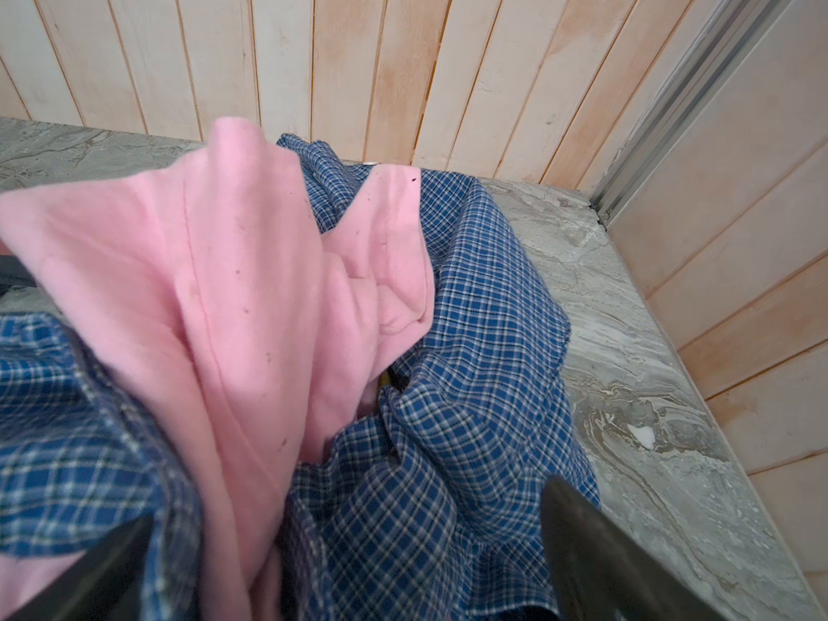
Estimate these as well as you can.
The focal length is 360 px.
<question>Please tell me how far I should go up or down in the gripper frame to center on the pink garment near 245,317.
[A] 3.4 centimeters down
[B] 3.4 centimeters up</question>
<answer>[B] 3.4 centimeters up</answer>
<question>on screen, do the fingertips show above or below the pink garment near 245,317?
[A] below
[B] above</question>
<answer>[A] below</answer>
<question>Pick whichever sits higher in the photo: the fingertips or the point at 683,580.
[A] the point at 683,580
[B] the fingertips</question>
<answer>[B] the fingertips</answer>
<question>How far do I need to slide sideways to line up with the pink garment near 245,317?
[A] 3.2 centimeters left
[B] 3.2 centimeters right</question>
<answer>[A] 3.2 centimeters left</answer>
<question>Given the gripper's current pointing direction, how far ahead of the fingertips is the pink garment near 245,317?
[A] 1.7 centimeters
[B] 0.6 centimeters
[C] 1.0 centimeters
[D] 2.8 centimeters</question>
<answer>[D] 2.8 centimeters</answer>
